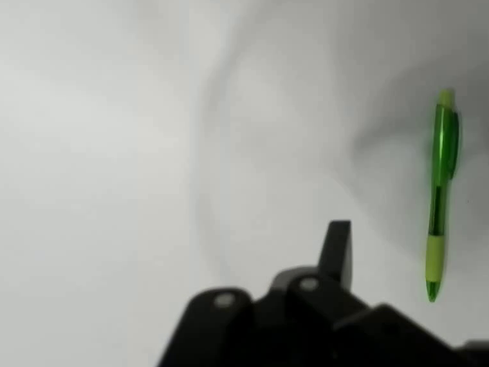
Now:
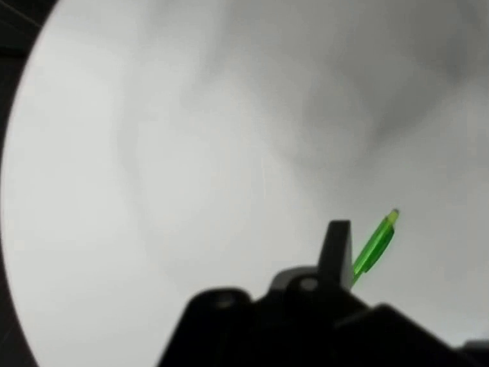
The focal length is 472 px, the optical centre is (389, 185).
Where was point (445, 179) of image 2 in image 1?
hidden
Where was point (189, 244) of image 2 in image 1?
out of view
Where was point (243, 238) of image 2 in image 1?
[57, 254]
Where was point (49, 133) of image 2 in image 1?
out of view
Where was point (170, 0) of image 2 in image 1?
out of view
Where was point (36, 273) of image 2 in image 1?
out of view
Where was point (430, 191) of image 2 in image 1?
hidden
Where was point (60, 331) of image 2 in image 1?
out of view
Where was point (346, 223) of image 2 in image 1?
on the gripper
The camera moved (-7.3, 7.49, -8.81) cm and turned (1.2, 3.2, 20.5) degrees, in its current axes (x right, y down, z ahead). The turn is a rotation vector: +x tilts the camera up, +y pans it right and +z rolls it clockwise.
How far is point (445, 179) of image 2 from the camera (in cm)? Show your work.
Same point in image 1: hidden, so can't triangulate
Depth by eye ~ 38.0 cm
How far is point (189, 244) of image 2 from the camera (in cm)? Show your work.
Same point in image 1: out of view, so can't triangulate
Depth by eye ~ 34.5 cm
